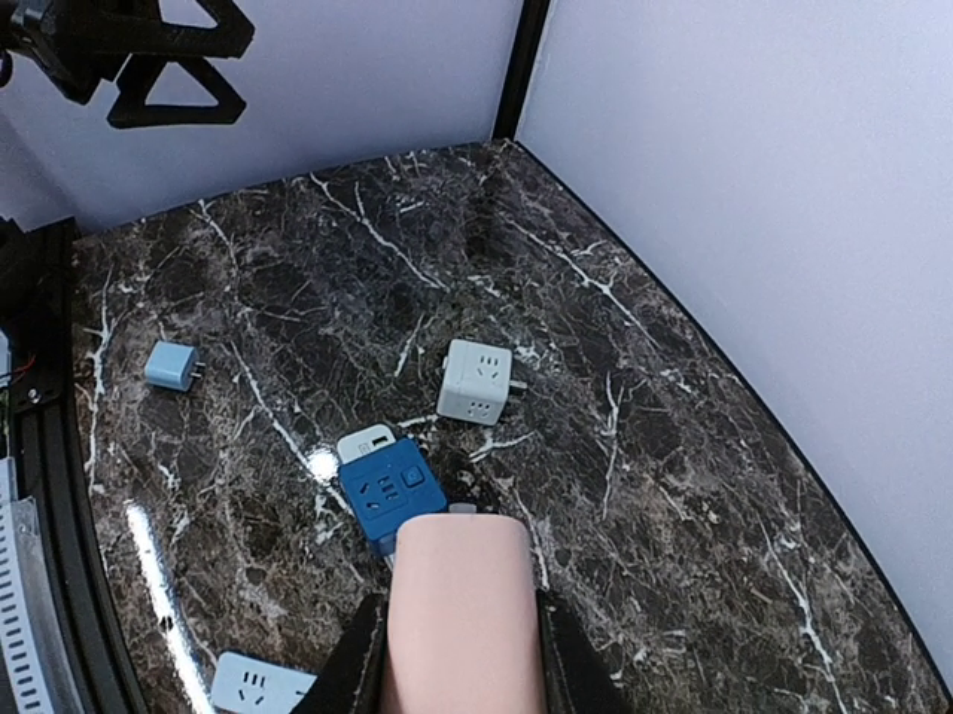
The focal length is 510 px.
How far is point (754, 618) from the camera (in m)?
0.398
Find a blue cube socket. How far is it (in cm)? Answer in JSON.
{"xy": [390, 494], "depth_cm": 33.2}
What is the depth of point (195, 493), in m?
0.390
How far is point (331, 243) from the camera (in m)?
0.597
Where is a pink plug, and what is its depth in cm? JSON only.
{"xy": [459, 595], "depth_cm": 7.8}
